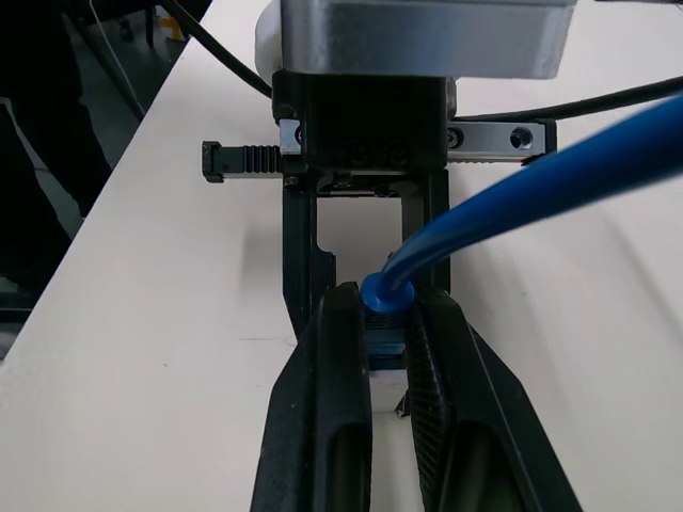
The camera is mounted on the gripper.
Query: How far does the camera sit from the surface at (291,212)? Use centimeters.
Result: 11.7 cm.
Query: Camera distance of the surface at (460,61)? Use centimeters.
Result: 6.4 cm.
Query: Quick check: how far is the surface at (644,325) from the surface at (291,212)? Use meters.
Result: 0.135 m.
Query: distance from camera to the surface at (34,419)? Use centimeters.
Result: 12.9 cm.
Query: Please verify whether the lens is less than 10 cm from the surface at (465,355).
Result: Yes.
